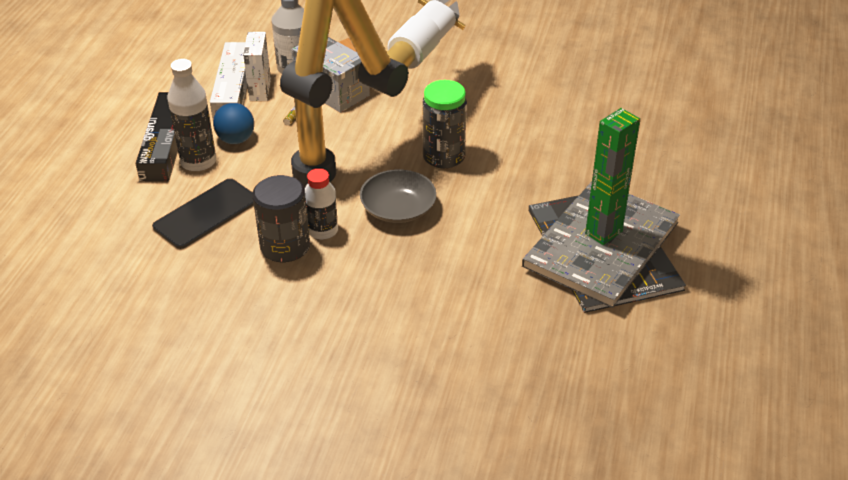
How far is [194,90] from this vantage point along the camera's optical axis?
5.520ft

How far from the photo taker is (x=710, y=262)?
5.290 ft

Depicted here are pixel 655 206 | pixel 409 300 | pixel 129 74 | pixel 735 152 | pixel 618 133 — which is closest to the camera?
pixel 618 133

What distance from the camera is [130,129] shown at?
1850mm

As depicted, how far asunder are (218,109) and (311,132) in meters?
0.203

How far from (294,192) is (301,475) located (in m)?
0.414

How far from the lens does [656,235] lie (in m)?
1.615

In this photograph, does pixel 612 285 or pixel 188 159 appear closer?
pixel 612 285

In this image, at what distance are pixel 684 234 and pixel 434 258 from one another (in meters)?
0.376

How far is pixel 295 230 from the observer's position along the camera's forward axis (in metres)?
1.578

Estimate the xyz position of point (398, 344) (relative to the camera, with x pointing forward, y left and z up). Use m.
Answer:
(1.498, 0.034, -0.141)

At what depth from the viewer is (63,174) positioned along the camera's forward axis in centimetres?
176.4

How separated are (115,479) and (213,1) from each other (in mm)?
1101

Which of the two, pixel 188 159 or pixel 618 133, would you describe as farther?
pixel 188 159

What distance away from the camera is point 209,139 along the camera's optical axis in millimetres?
1747

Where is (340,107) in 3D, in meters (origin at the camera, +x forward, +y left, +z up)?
(1.873, 0.141, 0.223)

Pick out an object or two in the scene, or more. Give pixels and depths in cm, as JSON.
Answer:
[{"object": "jar", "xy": [444, 123], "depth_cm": 170.3}]

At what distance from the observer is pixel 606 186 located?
1.531 m
